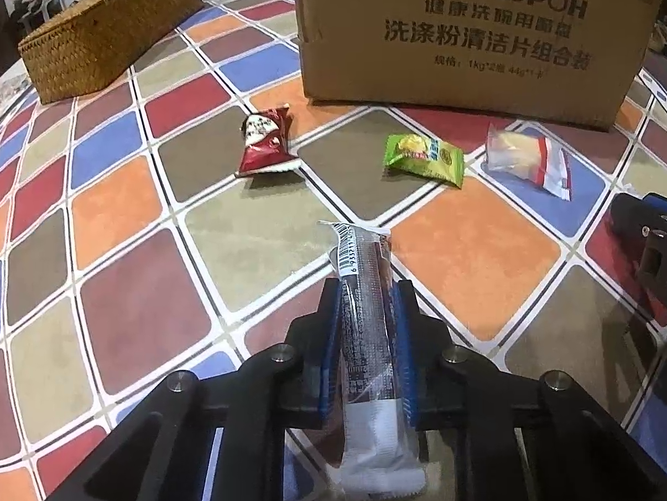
Which of the two, the green packet seen at (422, 159) or the woven basket, is further from the camera?
woven basket
Depth reading at the red packet seen at (265, 148) in centimetres?
16.8
Report the point-to-point distance between the green packet seen at (422, 159) and the large cardboard box seen at (472, 9). [centimetres]
9.0
Measure the red packet seen at (265, 148) to the woven basket seen at (112, 29), straight line. [centimetres]
28.3
Depth estimate for the large cardboard box, please. [centimetres]
15.9
